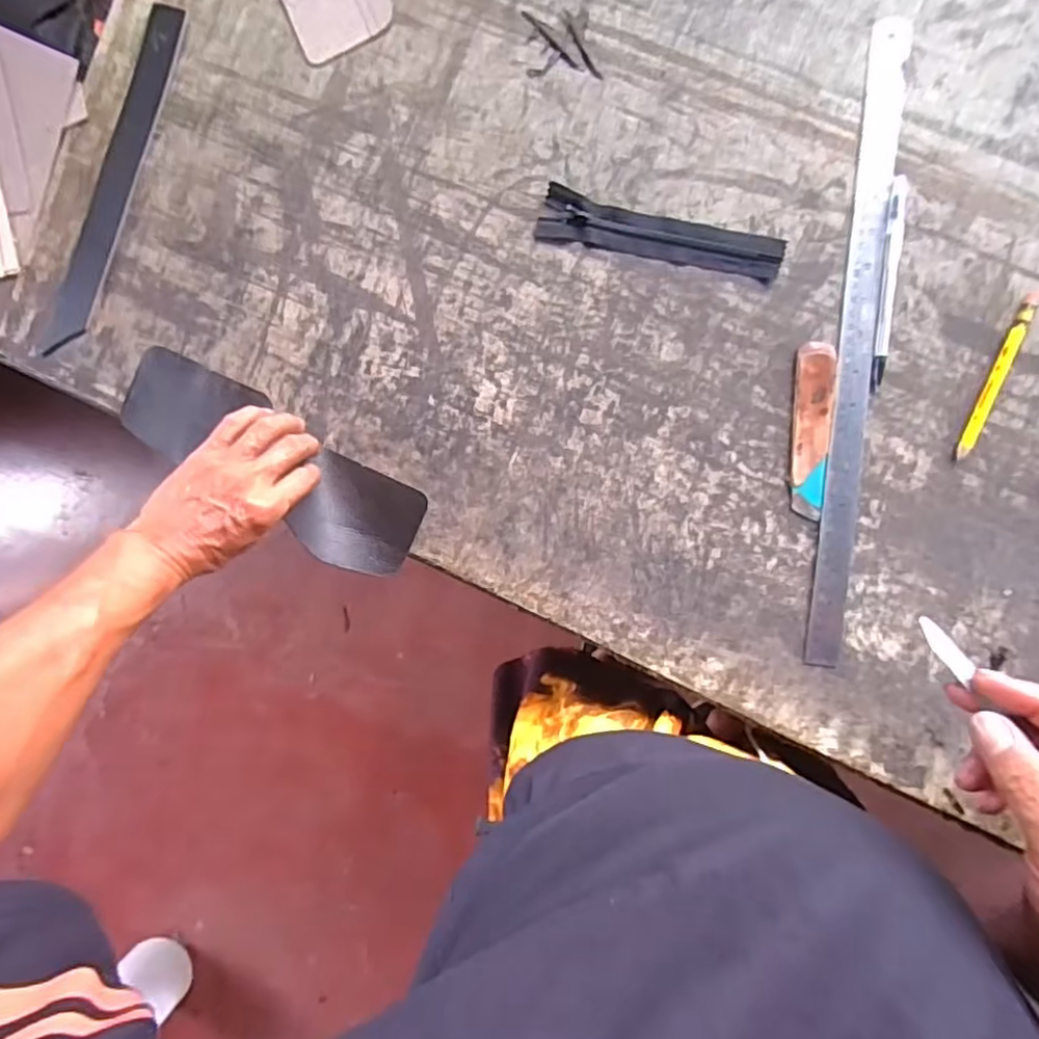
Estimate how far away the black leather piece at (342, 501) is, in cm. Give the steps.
Edges: (132, 379), (410, 552)
Real span ~ 27.4 cm
Span in the image = sqrt((410 - 132)**2 + (552 - 379)**2) = 327 px
Focal length ~ 670 px
Depth = focal length * real span / span in the image = 670 * 27.4 / 327 = 56.1 cm
